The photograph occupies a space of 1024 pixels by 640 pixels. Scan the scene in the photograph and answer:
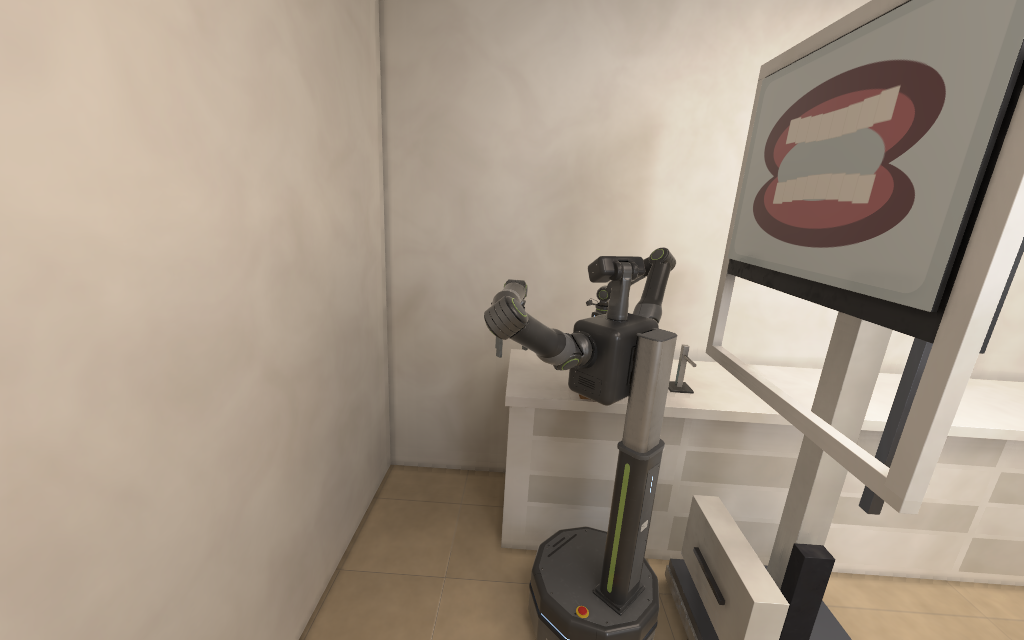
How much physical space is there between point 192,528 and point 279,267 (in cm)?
76.2

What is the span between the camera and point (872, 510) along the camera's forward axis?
134.5 centimetres

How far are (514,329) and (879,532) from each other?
2.281 m

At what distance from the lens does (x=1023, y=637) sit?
71.77 inches

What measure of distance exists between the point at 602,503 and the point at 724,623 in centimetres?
67.5

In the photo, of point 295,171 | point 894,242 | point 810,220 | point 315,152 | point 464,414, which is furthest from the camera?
point 464,414

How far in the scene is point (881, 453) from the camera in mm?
1312

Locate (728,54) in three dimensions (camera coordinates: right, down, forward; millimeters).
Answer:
(1069, -1311, 2048)

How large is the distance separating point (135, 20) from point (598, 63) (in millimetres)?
1859

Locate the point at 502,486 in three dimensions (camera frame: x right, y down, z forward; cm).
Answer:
(-6.0, 104.3, 259.8)

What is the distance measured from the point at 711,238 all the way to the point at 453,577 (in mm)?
2182

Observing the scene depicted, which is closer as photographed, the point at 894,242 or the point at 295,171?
the point at 894,242

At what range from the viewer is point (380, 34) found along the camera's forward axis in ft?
6.813

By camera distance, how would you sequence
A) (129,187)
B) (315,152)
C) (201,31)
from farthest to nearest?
(315,152) → (201,31) → (129,187)

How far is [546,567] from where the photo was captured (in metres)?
1.724

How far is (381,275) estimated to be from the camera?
233.3 cm

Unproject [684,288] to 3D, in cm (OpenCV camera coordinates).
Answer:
(98.4, -18.0, 236.5)

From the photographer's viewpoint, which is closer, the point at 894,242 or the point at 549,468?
the point at 894,242

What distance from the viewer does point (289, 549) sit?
152.6cm

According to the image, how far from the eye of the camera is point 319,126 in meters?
1.548

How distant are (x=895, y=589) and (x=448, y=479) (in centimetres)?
237.6

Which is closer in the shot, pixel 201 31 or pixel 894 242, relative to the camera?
pixel 894 242

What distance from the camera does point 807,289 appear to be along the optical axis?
46.03 inches
